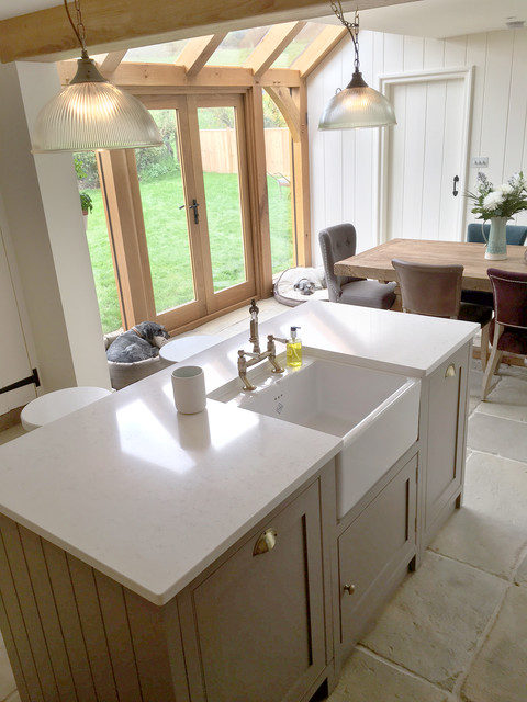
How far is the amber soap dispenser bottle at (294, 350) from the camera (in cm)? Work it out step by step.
Edges: (294, 326), (294, 368)
Physical size ≈ 17.0 cm
Apparent size = 368 − 326 = 42 px
Focal length ≈ 580 px
Distance = focal length × physical size / apparent size = 580 × 17.0 / 42 = 234.8 cm
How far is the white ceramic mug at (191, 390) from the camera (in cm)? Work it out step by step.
Edges: (188, 365), (188, 415)
Physical size ≈ 16.1 cm
Apparent size = 415 − 365 = 50 px
Distance = focal length × physical size / apparent size = 580 × 16.1 / 50 = 186.8 cm
